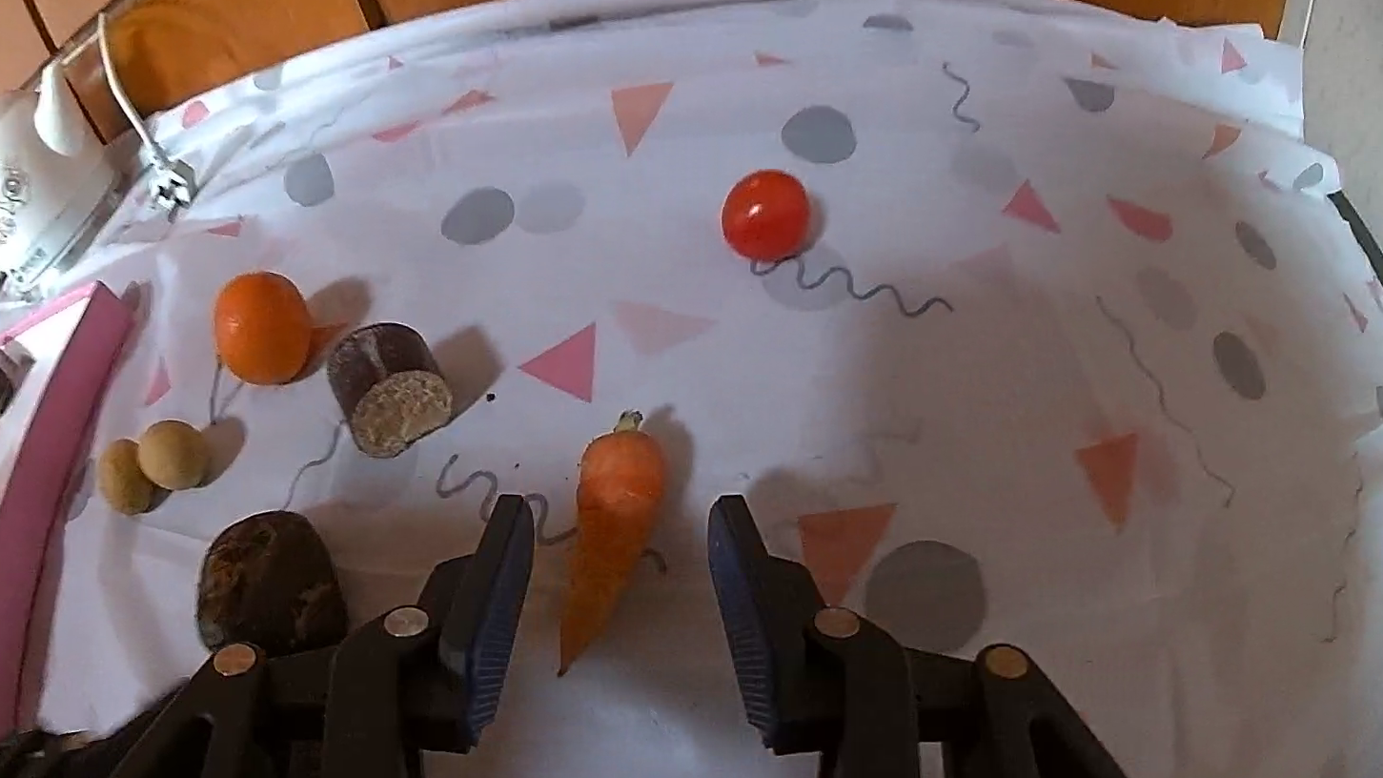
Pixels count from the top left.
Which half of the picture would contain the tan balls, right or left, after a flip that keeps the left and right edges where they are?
left

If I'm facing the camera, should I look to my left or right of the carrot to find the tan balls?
right

